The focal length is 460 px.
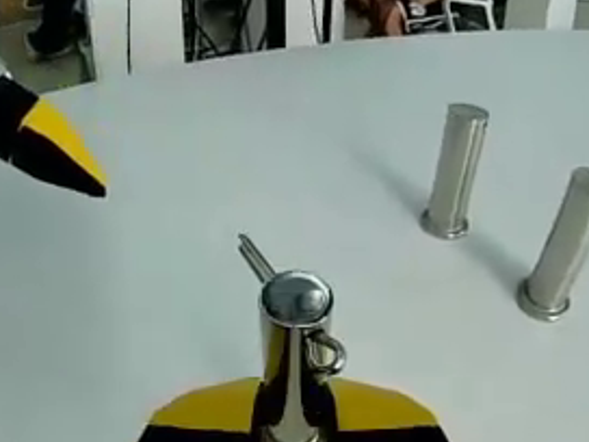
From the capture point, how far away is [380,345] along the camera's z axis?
0.17m

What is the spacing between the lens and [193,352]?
165 mm

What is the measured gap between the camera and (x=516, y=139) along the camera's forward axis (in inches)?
12.35

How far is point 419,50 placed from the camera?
1.632 feet

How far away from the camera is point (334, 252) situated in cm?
21.3

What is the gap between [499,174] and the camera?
274 millimetres

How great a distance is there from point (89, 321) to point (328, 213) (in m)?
0.13

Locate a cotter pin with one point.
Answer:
(256, 258)

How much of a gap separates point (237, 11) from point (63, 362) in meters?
2.43

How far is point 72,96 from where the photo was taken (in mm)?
374

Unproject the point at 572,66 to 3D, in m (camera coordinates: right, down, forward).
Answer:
(0.373, -0.195, 0.502)

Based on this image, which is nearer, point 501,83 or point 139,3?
point 501,83

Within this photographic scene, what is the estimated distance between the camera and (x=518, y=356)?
16.1cm

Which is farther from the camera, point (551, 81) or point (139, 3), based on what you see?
point (139, 3)

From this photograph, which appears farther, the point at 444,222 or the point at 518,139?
the point at 518,139

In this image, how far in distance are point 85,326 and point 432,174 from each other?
209 millimetres

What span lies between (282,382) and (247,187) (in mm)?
164

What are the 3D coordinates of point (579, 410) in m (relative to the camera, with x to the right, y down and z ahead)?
(0.106, 0.073, 0.137)
